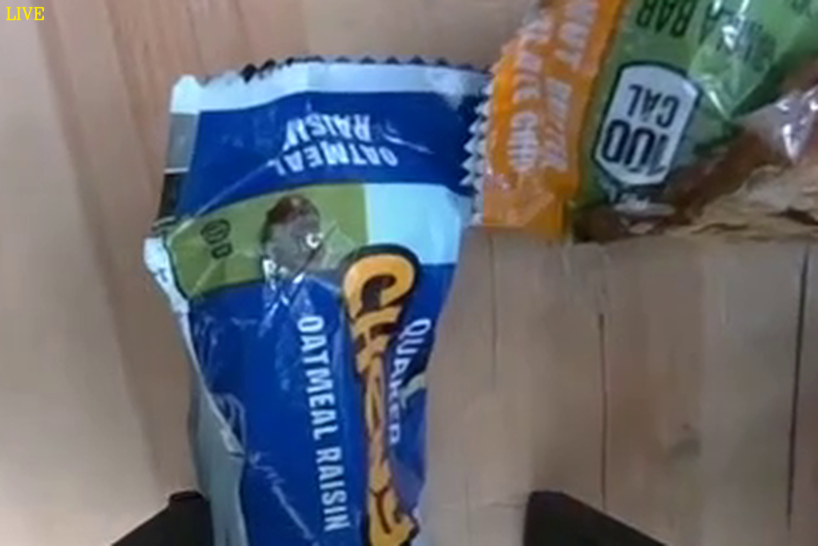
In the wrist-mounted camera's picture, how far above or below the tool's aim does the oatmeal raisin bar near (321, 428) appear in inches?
1.1 up
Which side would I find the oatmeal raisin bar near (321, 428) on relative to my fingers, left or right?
left
